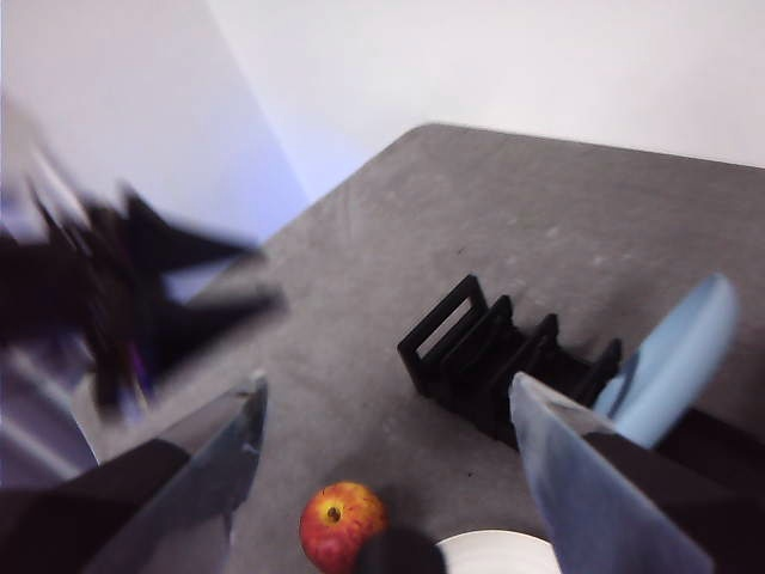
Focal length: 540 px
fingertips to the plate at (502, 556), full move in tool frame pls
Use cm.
right: 9 / down: 28 / forward: 20
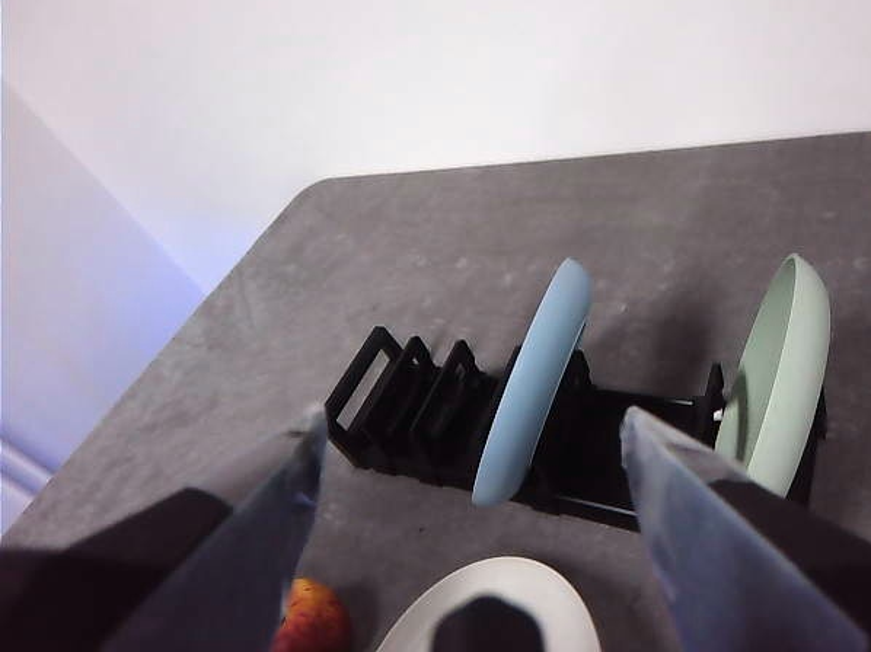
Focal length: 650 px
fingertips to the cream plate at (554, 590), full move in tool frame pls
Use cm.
right: 5 / down: 28 / forward: 24
